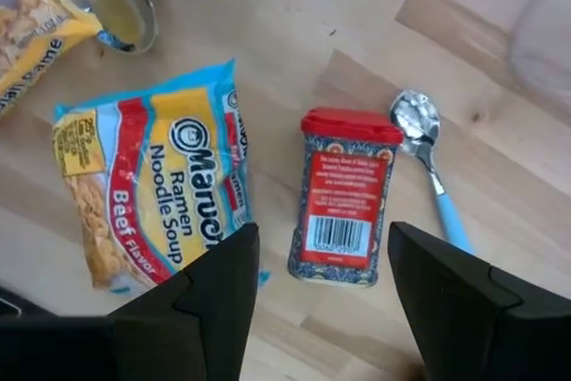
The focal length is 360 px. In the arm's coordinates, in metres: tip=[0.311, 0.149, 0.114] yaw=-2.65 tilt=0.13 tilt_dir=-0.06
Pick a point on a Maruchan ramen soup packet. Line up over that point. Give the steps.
Maruchan ramen soup packet: pixel (16, 24)
Going straight down, the gripper lands at: (335, 186)
Error right in the image ~ -0.162 m
Error up in the image ~ 0.073 m
Image right, in the arm's axes = (cos(yaw), sin(yaw)) = (cos(-2.65), sin(-2.65)) = (-0.882, -0.472)
Image up, in the arm's axes = (-sin(yaw), cos(yaw)) = (0.472, -0.882)
Move = error right * image right + error up * image up = -0.162 * (-0.882, -0.472) + 0.073 * (0.472, -0.882) = (0.177, 0.012) m
Goal = tip + move = (0.311, 0.149) + (0.177, 0.012) = (0.488, 0.161) m
Length of the move = sqrt(0.177**2 + 0.012**2) = 0.177 m
Lined up already (within 0.02 m)? 0.177 >= 0.02, so no
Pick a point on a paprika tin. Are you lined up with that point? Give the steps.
Paprika tin: pixel (351, 136)
Going straight down, the gripper lands at: (335, 186)
Error right in the image ~ 0.006 m
Error up in the image ~ 0.023 m
Image right, in the arm's axes = (cos(yaw), sin(yaw)) = (cos(-2.65), sin(-2.65)) = (-0.882, -0.472)
Image up, in the arm's axes = (-sin(yaw), cos(yaw)) = (0.472, -0.882)
Move = error right * image right + error up * image up = 0.006 * (-0.882, -0.472) + 0.023 * (0.472, -0.882) = (0.006, -0.023) m
Goal = tip + move = (0.311, 0.149) + (0.006, -0.023) = (0.317, 0.126) m
Length of the move = sqrt(0.006**2 + (-0.023)**2) = 0.024 m
Lined up (within 0.02 m)? 0.024 >= 0.02, so no
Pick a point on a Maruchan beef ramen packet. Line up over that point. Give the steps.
Maruchan beef ramen packet: pixel (150, 143)
Going straight down, the gripper lands at: (335, 186)
Error right in the image ~ -0.101 m
Error up in the image ~ 0.012 m
Image right, in the arm's axes = (cos(yaw), sin(yaw)) = (cos(-2.65), sin(-2.65)) = (-0.882, -0.472)
Image up, in the arm's axes = (-sin(yaw), cos(yaw)) = (0.472, -0.882)
Move = error right * image right + error up * image up = -0.101 * (-0.882, -0.472) + 0.012 * (0.472, -0.882) = (0.095, 0.037) m
Goal = tip + move = (0.311, 0.149) + (0.095, 0.037) = (0.406, 0.186) m
Length of the move = sqrt(0.095**2 + 0.037**2) = 0.102 m
Lined up already (within 0.02 m)? 0.102 >= 0.02, so no
